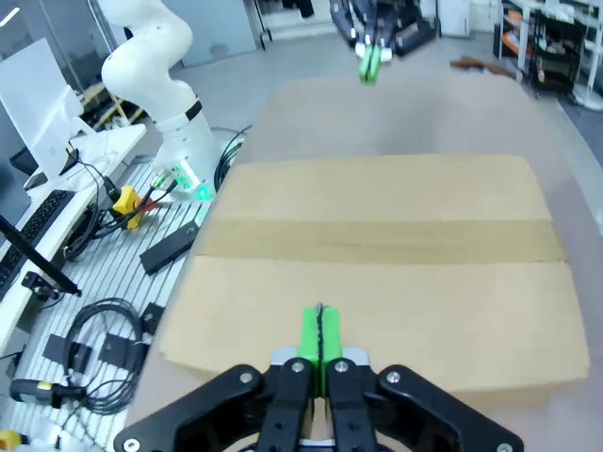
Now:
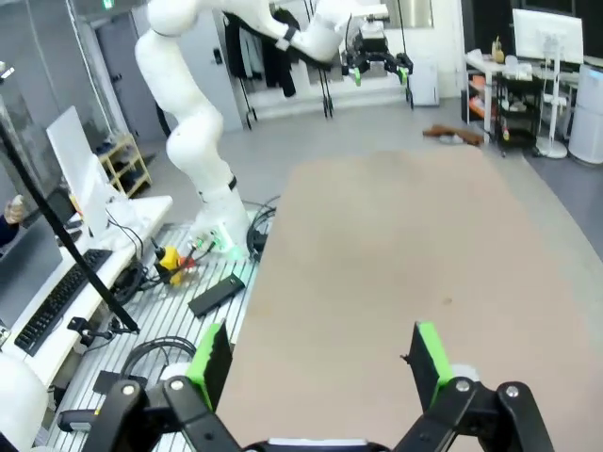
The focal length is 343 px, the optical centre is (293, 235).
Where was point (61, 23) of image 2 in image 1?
out of view
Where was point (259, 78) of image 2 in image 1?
[275, 1]
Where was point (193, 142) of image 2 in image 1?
[133, 64]
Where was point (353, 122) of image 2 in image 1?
hidden
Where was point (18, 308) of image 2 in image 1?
out of view
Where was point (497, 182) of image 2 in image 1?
[537, 128]
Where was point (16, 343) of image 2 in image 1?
out of view
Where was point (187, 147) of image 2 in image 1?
[127, 69]
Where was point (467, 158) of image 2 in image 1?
[499, 91]
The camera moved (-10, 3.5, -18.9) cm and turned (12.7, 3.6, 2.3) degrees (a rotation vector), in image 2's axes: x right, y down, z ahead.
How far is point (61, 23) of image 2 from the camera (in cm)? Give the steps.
Match in image 1: out of view, so can't triangulate
Estimated depth ≈ 253.5 cm
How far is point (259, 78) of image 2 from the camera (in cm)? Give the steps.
Match in image 1: (275, 1)
Lens distortion: too large to triangulate
Estimated depth ≈ 378.5 cm
